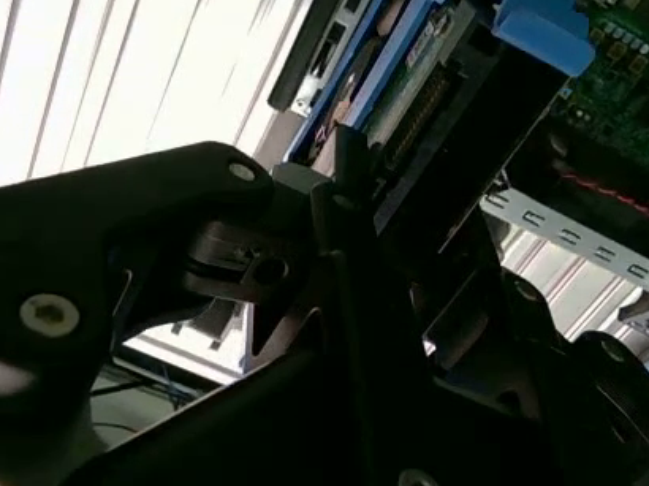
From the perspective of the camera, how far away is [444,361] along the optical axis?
126mm

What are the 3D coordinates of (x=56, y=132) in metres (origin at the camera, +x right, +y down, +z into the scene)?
(-0.210, -0.087, 0.496)

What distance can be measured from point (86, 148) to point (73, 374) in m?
0.47

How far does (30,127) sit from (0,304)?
479 millimetres

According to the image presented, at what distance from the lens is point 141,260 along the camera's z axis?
0.10 metres

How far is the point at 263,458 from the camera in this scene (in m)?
0.07

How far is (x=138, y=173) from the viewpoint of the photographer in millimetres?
97

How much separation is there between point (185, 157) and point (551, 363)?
6.8 cm

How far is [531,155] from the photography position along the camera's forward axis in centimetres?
32.3

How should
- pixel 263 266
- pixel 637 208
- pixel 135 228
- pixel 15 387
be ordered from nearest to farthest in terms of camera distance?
pixel 15 387
pixel 135 228
pixel 263 266
pixel 637 208

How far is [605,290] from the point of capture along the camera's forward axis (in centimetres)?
53.1

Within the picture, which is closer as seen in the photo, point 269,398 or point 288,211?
point 269,398

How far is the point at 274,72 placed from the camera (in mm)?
457

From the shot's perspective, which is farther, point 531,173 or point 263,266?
point 531,173

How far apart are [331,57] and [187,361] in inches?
16.17

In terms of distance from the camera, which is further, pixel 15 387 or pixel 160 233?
pixel 160 233

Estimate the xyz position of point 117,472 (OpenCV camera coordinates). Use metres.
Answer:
(-0.020, 0.022, 0.061)

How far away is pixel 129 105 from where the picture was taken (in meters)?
0.48

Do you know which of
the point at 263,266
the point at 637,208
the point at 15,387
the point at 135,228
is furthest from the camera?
the point at 637,208

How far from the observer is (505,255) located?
52.0 centimetres

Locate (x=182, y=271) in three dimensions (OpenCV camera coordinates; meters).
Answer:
(-0.024, 0.005, 0.105)

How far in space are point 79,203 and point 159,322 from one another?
1.03 inches

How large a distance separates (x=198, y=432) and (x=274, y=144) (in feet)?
1.39
